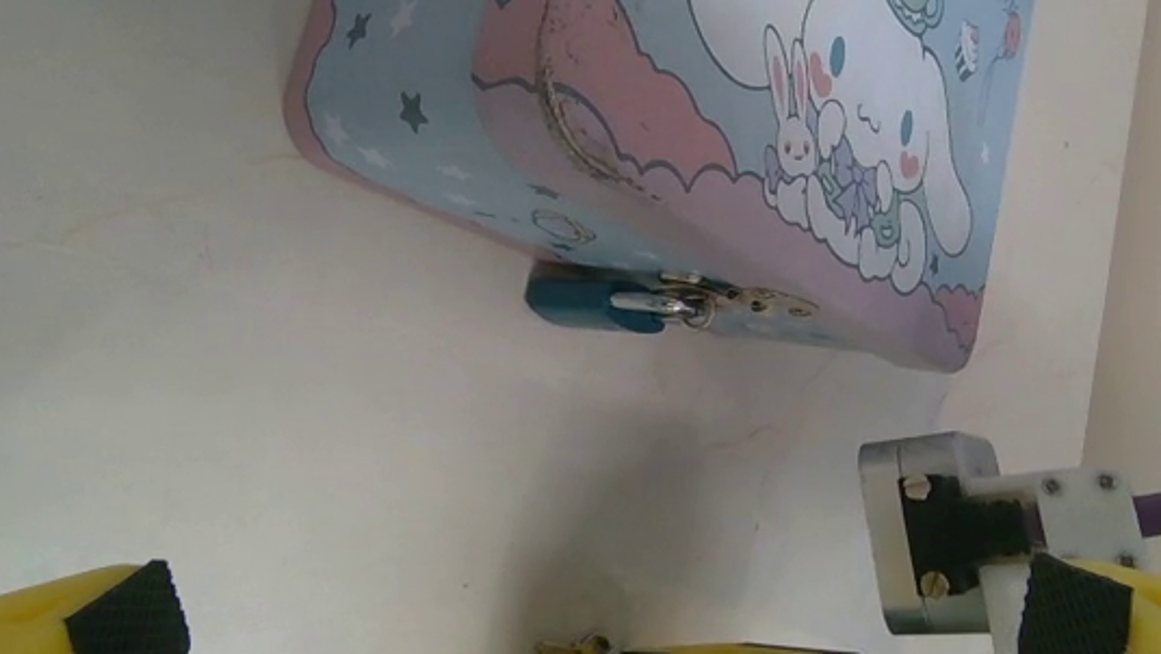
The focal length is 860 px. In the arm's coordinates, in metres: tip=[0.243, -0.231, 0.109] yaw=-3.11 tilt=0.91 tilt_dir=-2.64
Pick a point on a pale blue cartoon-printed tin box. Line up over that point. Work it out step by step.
Pale blue cartoon-printed tin box: at (538, 9)
Spot straight below the gripper: (209, 456)
Error right in the picture ≈ 0.013 m
Error up in the picture ≈ 0.070 m
Picture right, in the arm's axes = (cos(yaw), sin(yaw)) = (cos(-3.11), sin(-3.11)) = (-1.000, -0.032)
Picture up, in the arm's axes = (-sin(yaw), cos(yaw)) = (0.032, -1.000)
Move = error right × picture right + error up × picture up = 0.013 × (-1.000, -0.032) + 0.070 × (0.032, -1.000) = (-0.011, -0.070) m
Goal = tip + move = (0.243, -0.231) + (-0.011, -0.070) = (0.232, -0.301) m
Length of the move = √((-0.011)² + (-0.070)²) = 0.071 m
Lined up already (within 0.02 m)? 0.071 ≥ 0.02, so no
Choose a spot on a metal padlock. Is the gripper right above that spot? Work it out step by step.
Metal padlock: at (598, 297)
Spot straight below the gripper: (209, 456)
Error right in the picture ≈ 0.079 m
Error up in the picture ≈ 0.025 m
Picture right, in the arm's axes = (cos(yaw), sin(yaw)) = (cos(-3.11), sin(-3.11)) = (-1.000, -0.032)
Picture up, in the arm's axes = (-sin(yaw), cos(yaw)) = (0.032, -1.000)
Move = error right × picture right + error up × picture up = 0.079 × (-1.000, -0.032) + 0.025 × (0.032, -1.000) = (-0.078, -0.028) m
Goal = tip + move = (0.243, -0.231) + (-0.078, -0.028) = (0.165, -0.259) m
Length of the move = √((-0.078)² + (-0.028)²) = 0.083 m
Lined up (within 0.02 m)? 0.083 ≥ 0.02, so no
